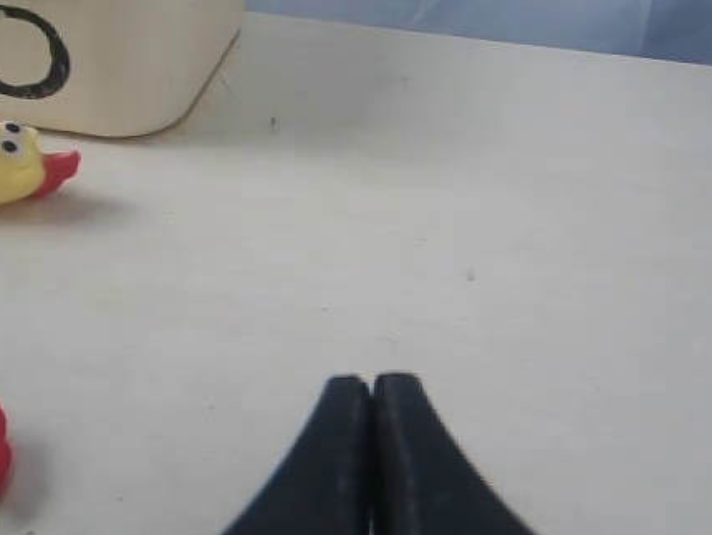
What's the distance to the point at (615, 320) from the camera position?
Roughly 40.3 cm.
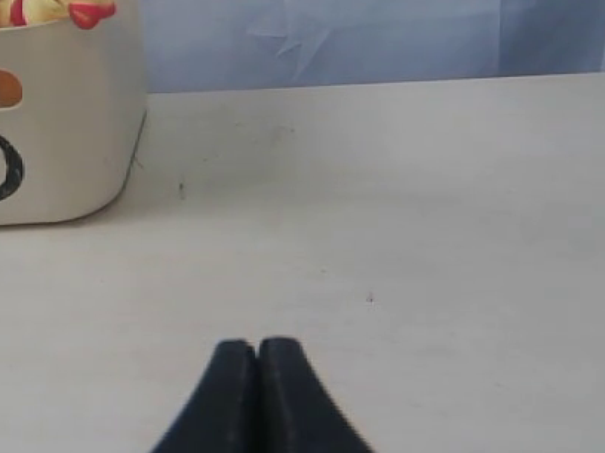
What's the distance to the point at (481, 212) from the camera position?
Roughly 50.1 cm.
